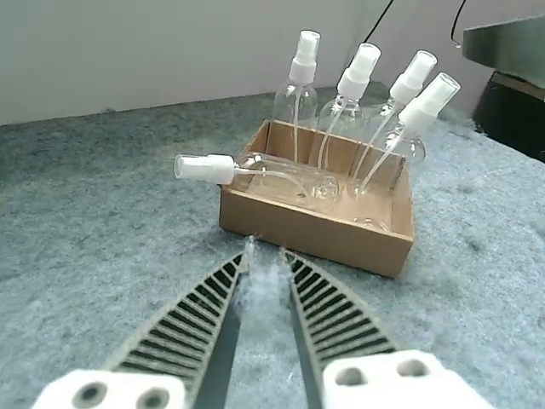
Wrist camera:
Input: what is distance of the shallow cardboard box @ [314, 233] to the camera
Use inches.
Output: Approximately 11.9 inches.
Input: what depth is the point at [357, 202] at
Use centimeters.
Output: Its depth is about 39.2 centimeters.
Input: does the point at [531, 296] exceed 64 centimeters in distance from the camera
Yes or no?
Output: No.
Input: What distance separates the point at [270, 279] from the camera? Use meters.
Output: Estimated at 0.123 meters.
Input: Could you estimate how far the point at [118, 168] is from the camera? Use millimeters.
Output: Roughly 377 millimeters from the viewpoint.
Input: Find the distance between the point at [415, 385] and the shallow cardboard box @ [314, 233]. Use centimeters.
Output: 23.0 centimeters
